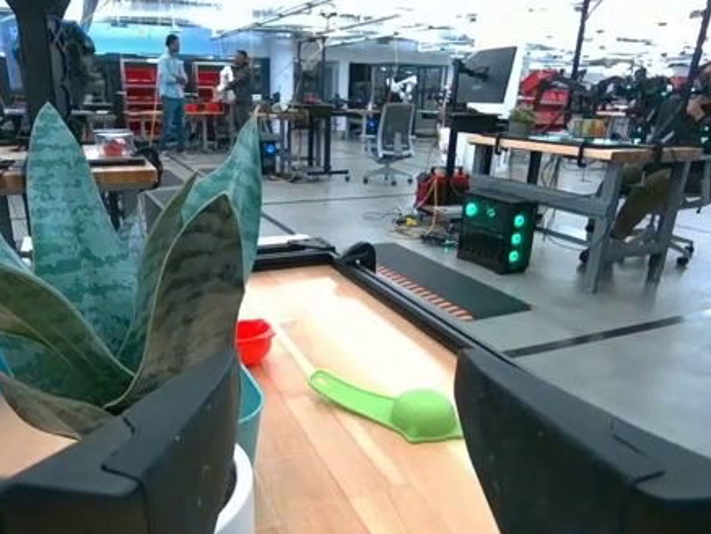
left or right of the jaws: the green measuring cup at (x=417, y=414)
right
How far above or below the gripper's pointing line does the green measuring cup at (x=417, y=414) sit in the in-hand camera?
181 millimeters down
Ignoring left-right and up-down, how far ahead of the fingers along the gripper's pointing direction is the green measuring cup at (x=417, y=414)?
256 millimeters
